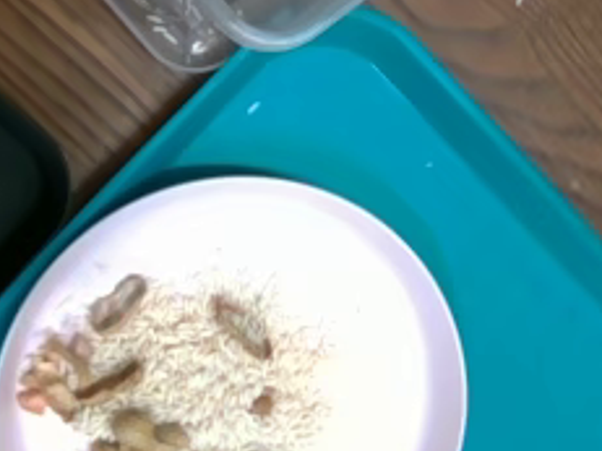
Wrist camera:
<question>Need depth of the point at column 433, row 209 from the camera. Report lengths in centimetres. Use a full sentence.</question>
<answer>Along the camera's viewing axis, the point at column 433, row 209 is 36.0 cm out.</answer>
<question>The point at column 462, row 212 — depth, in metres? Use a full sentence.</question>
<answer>The point at column 462, row 212 is at a depth of 0.364 m.</answer>
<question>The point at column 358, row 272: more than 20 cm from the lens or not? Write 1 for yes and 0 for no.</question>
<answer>1</answer>
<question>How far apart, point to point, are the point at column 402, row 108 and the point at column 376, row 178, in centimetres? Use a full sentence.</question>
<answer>In the real scene, the point at column 402, row 108 and the point at column 376, row 178 are separated by 3.0 cm, point to point.</answer>
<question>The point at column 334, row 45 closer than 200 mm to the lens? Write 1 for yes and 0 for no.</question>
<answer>0</answer>
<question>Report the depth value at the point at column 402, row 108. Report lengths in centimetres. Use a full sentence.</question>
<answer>The distance between the lens and the point at column 402, row 108 is 35.0 cm.</answer>
